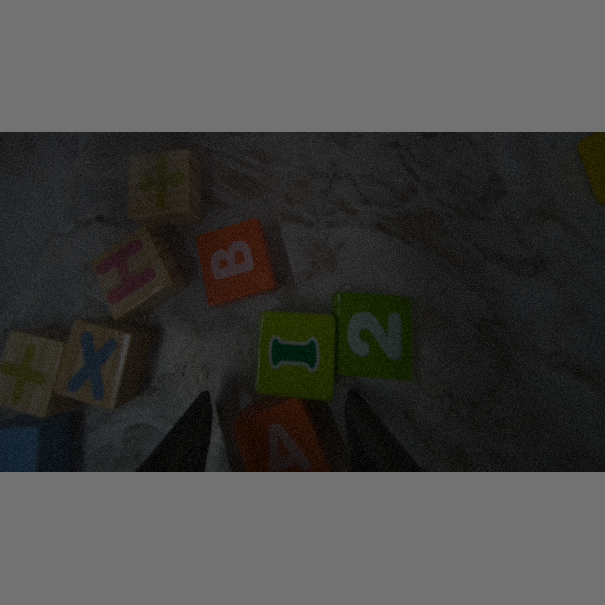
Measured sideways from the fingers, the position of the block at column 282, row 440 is 0.001 metres right.
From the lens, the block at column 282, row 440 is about 0.085 metres away.
